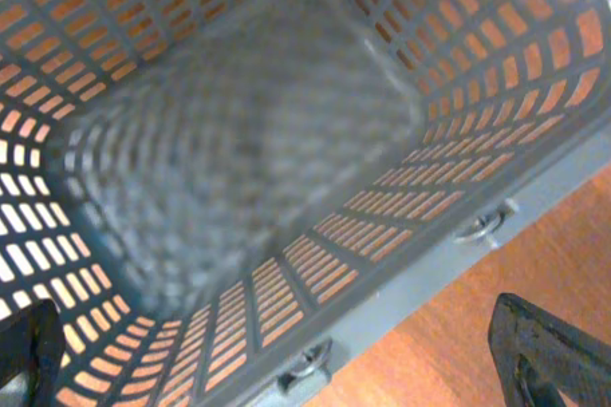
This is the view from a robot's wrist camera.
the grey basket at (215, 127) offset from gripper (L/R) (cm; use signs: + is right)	-6.8
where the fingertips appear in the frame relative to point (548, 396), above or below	above
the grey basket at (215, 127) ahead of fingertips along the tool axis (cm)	35.2
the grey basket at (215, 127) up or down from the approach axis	down
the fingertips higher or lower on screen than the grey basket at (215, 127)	lower
